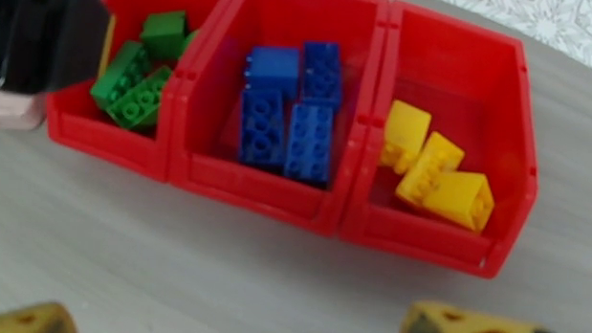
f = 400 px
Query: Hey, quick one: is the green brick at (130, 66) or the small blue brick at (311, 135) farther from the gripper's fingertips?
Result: the green brick
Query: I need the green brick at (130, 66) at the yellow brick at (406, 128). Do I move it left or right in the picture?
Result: right
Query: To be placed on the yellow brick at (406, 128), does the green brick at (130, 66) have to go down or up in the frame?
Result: down
